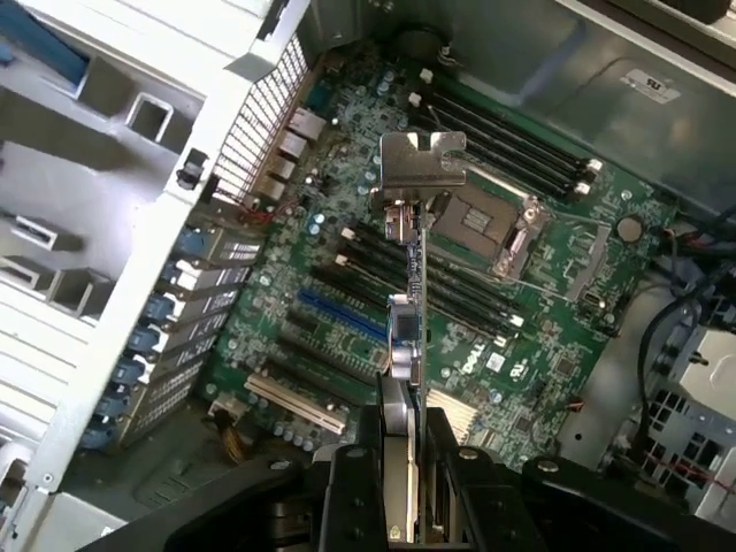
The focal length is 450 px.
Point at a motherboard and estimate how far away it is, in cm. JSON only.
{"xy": [543, 247], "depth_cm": 36.1}
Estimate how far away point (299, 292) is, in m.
0.362
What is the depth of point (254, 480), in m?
0.093
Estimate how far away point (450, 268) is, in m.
0.359
